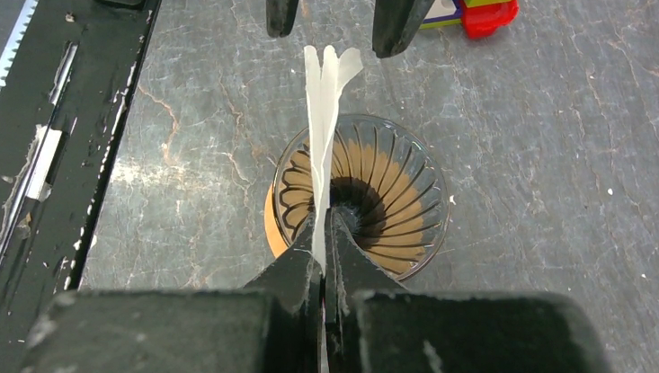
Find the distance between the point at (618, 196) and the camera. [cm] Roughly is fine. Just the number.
46
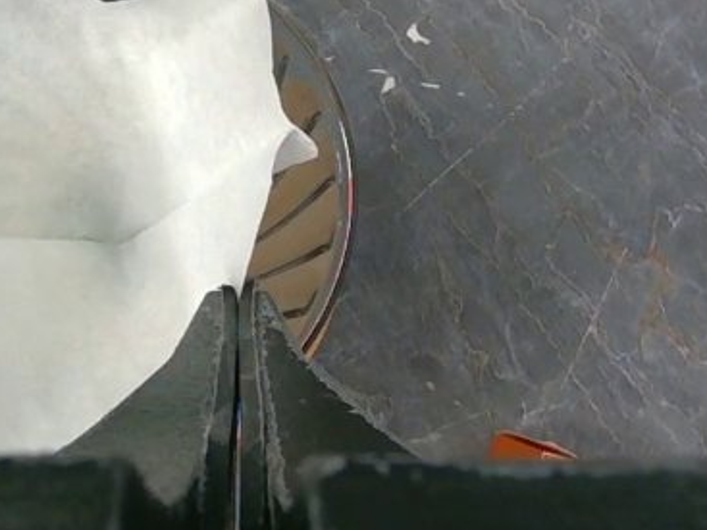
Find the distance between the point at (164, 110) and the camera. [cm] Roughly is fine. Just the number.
16
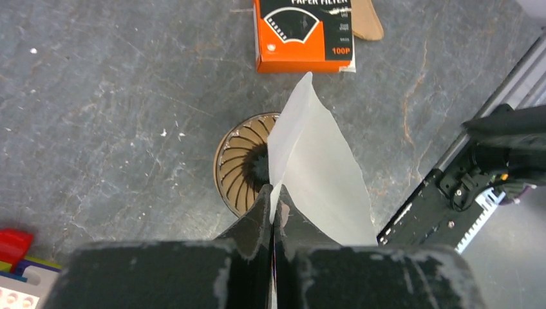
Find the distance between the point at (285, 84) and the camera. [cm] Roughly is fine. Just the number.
43
